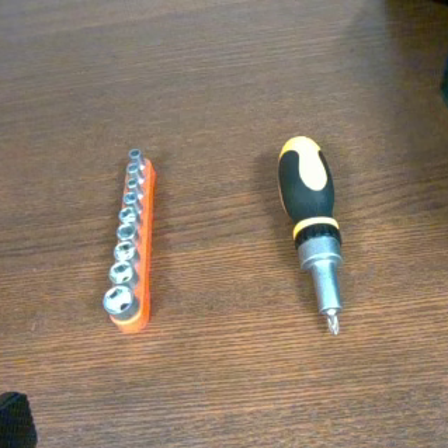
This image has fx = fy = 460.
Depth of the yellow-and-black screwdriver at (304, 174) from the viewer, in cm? 24.9 cm
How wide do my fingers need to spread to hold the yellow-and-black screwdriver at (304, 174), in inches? 0.9 in
